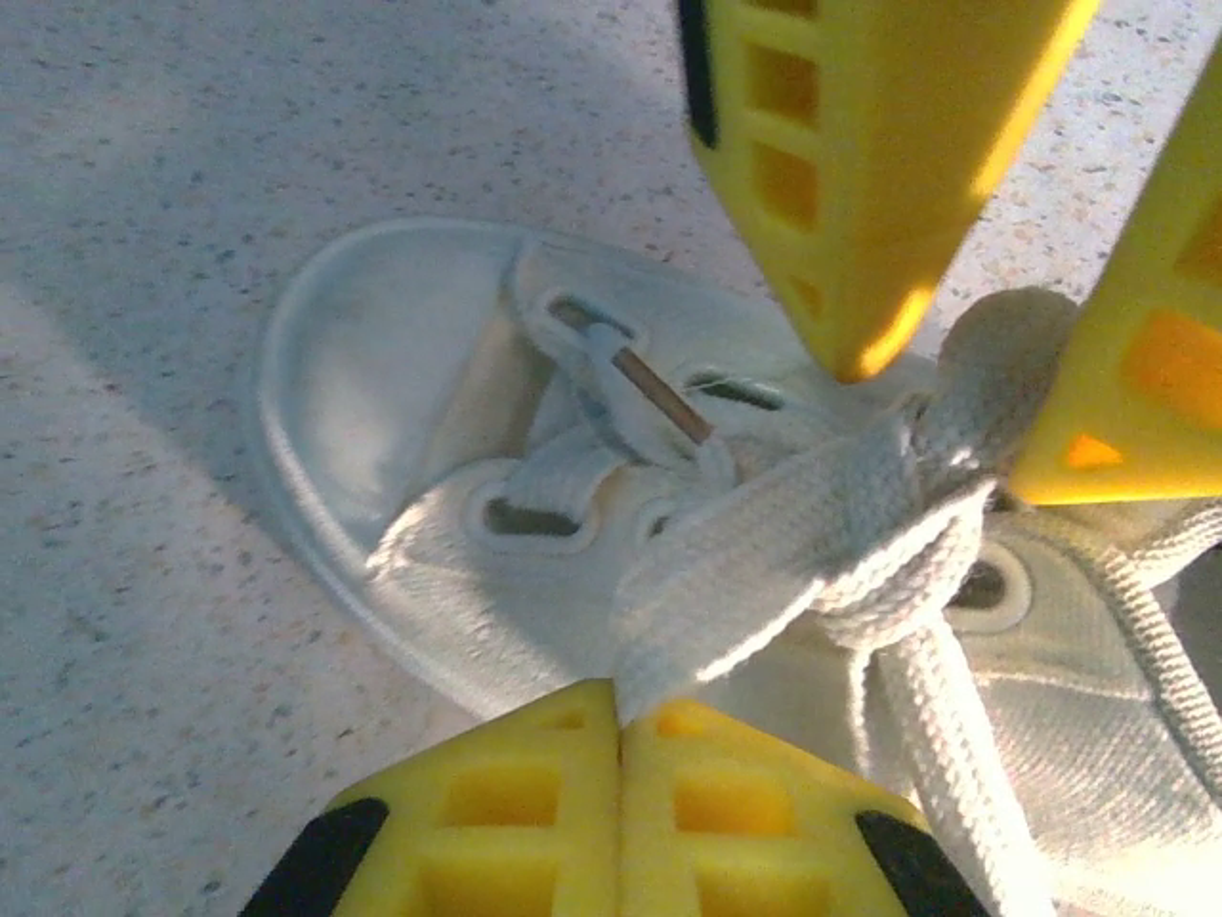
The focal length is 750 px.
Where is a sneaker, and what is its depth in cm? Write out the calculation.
Location: (562, 463)
Edge pixels: (275, 513), (1168, 620)
Size in pixels = sqrt((1168 - 275)^2 + (620 - 513)^2) = 899 px
True size: about 13.9 cm
Depth = focal length * true size / size in pixels = 750 * 13.9 / 899 = 11.6 cm
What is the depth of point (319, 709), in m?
0.165
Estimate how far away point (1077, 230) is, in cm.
20.1
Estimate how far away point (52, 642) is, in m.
0.169
